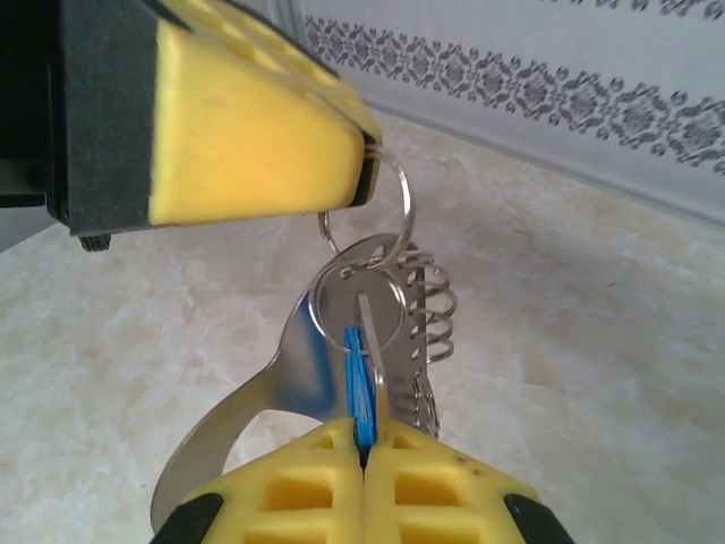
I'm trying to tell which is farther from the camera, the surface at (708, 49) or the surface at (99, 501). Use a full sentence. Ranking the surface at (708, 49) and the surface at (99, 501) by depth, the farther comes out as the surface at (708, 49).
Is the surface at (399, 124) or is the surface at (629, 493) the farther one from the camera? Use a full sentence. Of the pair the surface at (399, 124) and the surface at (629, 493), the one farther out is the surface at (399, 124).
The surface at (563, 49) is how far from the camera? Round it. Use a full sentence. The distance between the lens and the surface at (563, 49) is 48cm.
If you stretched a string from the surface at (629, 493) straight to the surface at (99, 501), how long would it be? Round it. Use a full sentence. A string stretched from the surface at (629, 493) to the surface at (99, 501) would measure 38cm.
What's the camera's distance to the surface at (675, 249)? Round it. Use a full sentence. From the viewpoint of this photo, the surface at (675, 249) is 43cm away.
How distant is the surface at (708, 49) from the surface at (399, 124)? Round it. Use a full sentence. A straight line from the surface at (399, 124) to the surface at (708, 49) would be 37cm long.
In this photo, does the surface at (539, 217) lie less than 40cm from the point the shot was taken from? no
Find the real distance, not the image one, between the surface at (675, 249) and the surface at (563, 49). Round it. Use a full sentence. In the real scene, the surface at (675, 249) and the surface at (563, 49) are separated by 24cm, point to point.
